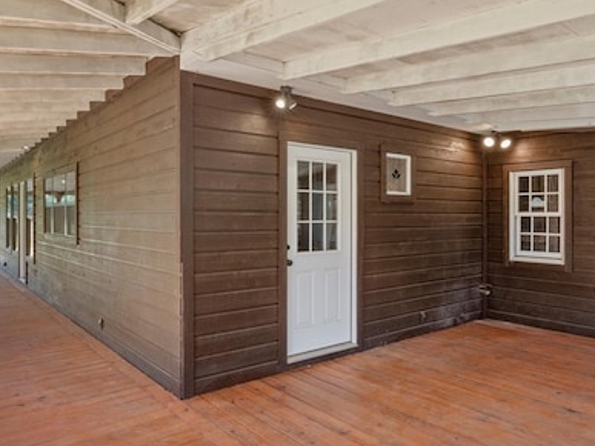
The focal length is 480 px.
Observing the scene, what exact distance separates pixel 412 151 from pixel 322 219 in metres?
1.45

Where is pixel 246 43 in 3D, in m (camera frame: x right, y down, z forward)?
(-0.30, -1.06, 2.92)

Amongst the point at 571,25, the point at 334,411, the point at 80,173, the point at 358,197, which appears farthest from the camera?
the point at 80,173

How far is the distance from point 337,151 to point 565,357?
9.47ft

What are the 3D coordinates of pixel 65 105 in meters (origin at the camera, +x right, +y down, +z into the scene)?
(-2.37, -1.20, 5.11)

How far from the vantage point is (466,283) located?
19.4 feet

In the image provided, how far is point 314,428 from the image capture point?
9.80 feet

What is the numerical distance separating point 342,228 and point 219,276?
57.5 inches

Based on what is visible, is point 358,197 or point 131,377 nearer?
point 131,377

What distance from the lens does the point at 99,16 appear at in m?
2.58

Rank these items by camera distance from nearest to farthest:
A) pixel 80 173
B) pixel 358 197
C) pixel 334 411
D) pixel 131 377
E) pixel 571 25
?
pixel 571 25, pixel 334 411, pixel 131 377, pixel 358 197, pixel 80 173

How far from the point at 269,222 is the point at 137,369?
1.69m

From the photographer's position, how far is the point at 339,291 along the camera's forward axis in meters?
4.63

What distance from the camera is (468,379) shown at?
12.6ft

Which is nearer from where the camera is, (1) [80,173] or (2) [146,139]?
(2) [146,139]

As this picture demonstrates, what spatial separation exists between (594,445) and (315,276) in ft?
8.12

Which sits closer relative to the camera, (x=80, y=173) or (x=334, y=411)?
(x=334, y=411)

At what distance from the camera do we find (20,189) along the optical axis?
9483 millimetres

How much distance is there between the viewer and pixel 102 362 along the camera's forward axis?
14.3 feet

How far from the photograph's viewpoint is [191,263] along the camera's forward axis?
3566mm

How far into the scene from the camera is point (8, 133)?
6.61m

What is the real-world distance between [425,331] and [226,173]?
2.97 meters

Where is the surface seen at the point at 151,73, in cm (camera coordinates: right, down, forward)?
(-117, -121, 399)
